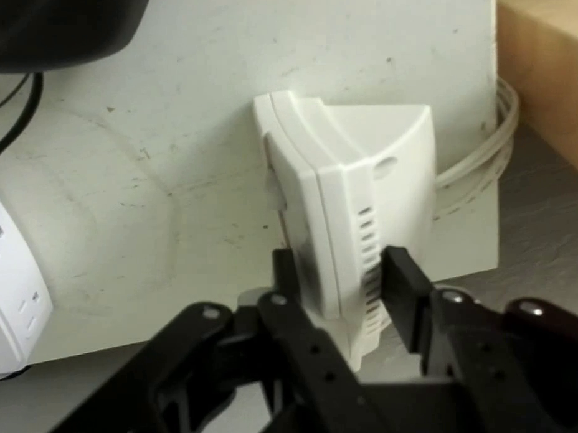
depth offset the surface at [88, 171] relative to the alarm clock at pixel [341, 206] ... 51 millimeters
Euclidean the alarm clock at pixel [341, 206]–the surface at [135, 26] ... 89 millimeters
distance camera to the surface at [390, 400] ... 91 millimeters
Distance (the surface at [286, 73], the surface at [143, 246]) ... 117 millimeters
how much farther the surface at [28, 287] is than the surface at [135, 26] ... 81 millimeters
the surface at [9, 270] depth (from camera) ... 210 millimeters
